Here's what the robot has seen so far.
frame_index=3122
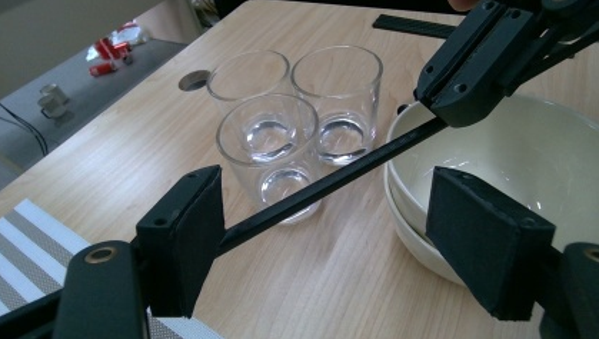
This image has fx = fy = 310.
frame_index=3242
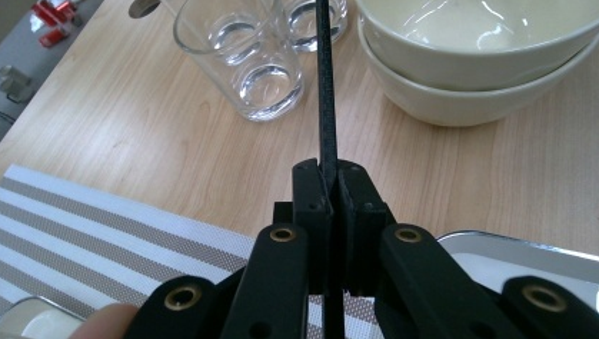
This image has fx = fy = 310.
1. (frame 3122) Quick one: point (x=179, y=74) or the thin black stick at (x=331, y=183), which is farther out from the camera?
point (x=179, y=74)
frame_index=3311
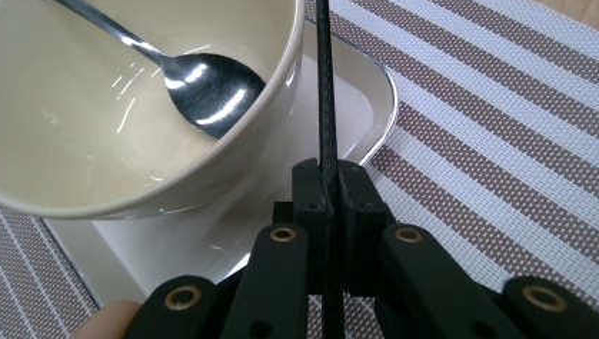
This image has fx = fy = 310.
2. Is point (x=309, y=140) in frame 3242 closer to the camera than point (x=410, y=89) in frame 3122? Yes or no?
yes
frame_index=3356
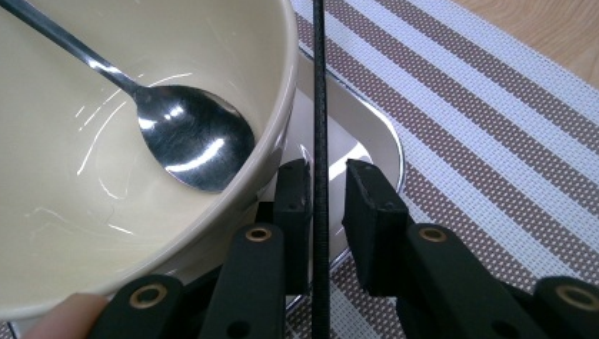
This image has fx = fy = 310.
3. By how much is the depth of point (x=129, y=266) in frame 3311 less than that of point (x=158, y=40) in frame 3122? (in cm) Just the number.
193.1
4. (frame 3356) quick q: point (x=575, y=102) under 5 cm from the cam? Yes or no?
no
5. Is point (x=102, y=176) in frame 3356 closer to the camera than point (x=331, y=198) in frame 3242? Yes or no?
no
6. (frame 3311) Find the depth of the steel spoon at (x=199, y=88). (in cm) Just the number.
13.2
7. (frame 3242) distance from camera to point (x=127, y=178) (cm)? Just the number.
27.1
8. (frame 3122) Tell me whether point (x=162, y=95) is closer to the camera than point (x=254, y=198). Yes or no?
no
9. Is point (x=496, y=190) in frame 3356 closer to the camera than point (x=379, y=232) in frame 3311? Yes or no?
no
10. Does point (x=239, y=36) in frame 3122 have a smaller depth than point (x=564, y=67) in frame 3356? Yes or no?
no
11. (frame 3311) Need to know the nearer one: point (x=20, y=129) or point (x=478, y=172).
point (x=20, y=129)
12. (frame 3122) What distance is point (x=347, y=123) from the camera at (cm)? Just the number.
25.6
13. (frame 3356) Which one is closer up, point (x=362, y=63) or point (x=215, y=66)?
point (x=215, y=66)
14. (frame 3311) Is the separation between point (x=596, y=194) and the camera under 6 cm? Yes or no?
no
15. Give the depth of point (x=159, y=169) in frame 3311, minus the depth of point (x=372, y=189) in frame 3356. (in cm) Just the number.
6.2
